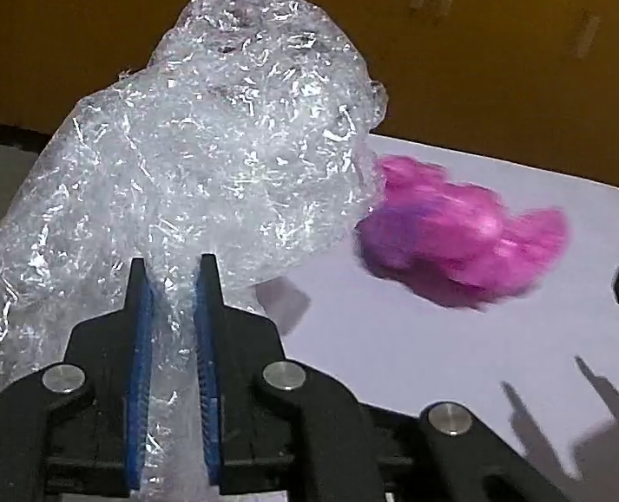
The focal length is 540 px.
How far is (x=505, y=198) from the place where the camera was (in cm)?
39.6

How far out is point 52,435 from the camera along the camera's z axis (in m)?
0.065

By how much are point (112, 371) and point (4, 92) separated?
1050mm

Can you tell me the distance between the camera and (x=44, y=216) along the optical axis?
11.7 cm

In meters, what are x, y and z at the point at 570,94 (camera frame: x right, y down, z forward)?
(0.627, -0.318, 1.105)

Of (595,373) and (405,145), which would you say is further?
(405,145)

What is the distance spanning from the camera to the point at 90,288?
0.386 ft

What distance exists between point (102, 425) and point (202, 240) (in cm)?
6.1

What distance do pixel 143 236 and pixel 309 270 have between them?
0.526ft

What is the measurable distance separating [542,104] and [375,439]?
1.208 meters

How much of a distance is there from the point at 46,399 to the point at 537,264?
0.916 ft

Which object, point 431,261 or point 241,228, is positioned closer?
point 241,228

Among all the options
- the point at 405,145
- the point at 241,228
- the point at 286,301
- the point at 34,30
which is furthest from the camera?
the point at 34,30

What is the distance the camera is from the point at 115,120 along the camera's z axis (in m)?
0.126

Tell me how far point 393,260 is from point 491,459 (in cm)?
22.6

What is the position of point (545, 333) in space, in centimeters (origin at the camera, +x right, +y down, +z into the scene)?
(14.1, 5.3, 29.3)

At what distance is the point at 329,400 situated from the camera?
2.98 inches

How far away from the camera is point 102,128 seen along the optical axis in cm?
12.5

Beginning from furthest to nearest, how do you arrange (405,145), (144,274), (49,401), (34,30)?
(34,30), (405,145), (144,274), (49,401)

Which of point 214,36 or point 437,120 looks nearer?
point 214,36

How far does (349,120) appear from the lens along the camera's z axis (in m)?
0.153

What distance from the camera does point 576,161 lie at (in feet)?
4.062

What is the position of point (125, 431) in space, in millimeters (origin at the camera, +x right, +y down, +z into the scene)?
(-24, 26, 68)
